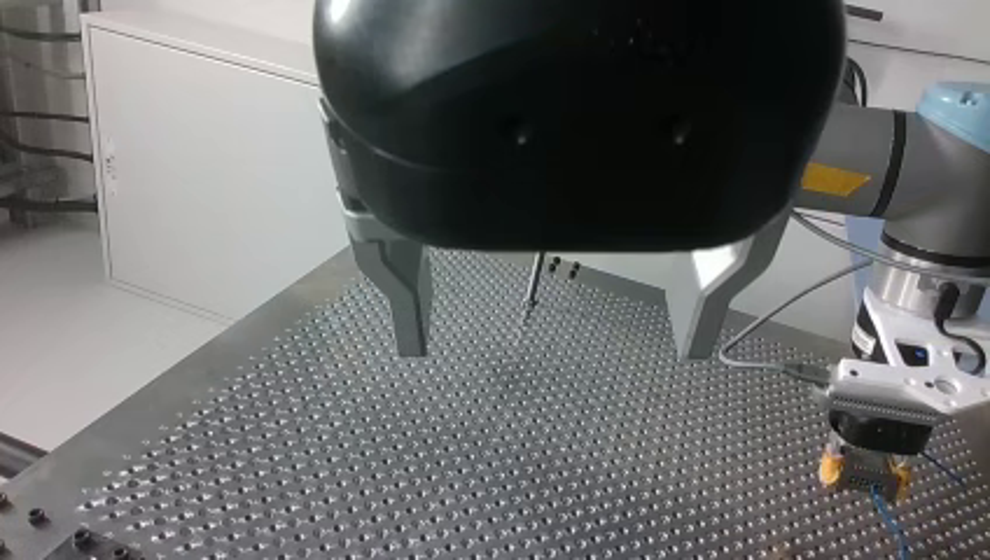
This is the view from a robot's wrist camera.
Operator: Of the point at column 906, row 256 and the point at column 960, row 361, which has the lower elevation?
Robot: The point at column 960, row 361.
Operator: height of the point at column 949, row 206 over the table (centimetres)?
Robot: 29.7 centimeters.
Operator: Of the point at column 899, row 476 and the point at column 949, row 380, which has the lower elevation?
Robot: The point at column 899, row 476.
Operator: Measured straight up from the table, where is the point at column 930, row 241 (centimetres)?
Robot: 27.0 centimeters.
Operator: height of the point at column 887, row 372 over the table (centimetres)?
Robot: 19.3 centimeters.
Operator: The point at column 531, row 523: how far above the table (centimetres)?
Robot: 0.0 centimeters.
